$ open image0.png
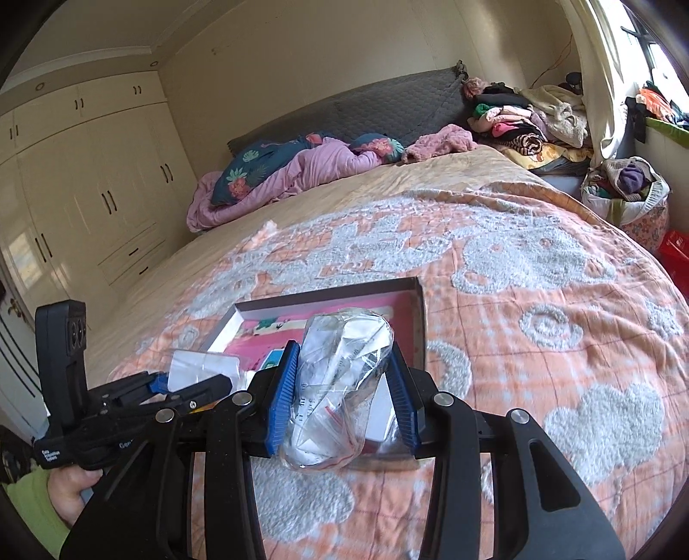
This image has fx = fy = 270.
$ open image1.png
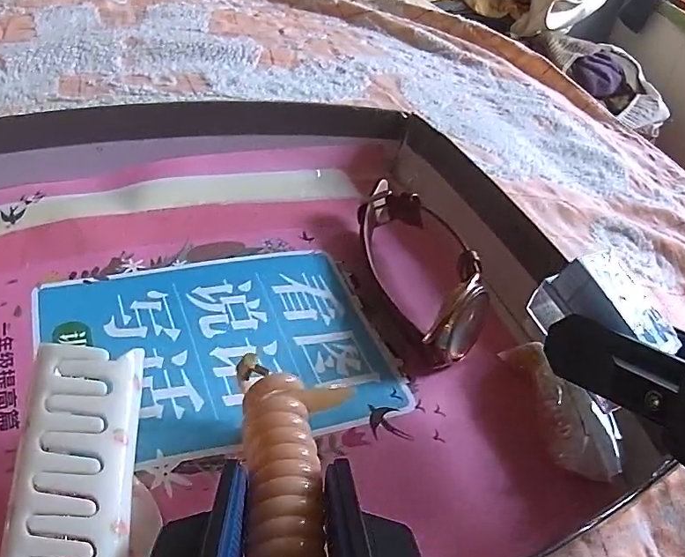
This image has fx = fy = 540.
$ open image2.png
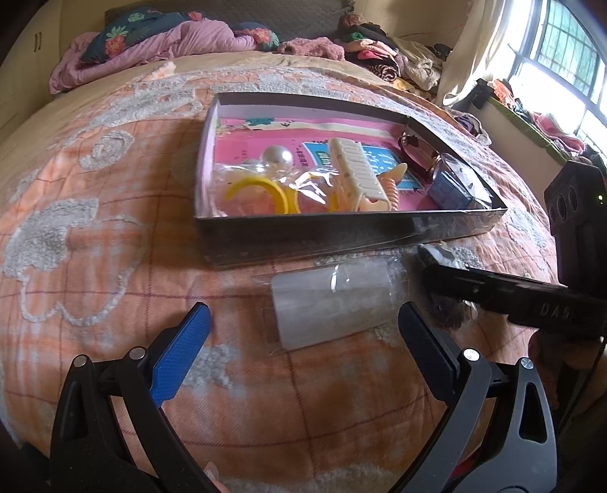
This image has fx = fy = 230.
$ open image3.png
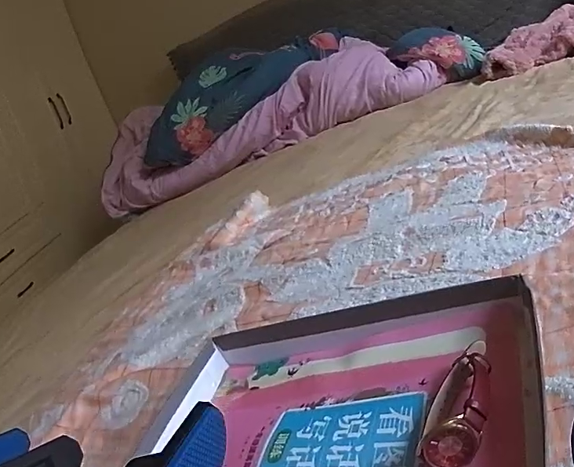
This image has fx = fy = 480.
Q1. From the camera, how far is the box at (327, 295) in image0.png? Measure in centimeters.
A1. 37.2

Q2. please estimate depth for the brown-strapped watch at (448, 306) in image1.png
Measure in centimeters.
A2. 19.1

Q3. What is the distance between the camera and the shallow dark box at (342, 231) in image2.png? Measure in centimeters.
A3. 13.0

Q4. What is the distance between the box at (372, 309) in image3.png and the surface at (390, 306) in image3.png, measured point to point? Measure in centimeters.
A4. 1.7

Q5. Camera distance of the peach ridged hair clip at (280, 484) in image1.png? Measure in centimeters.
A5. 10.2

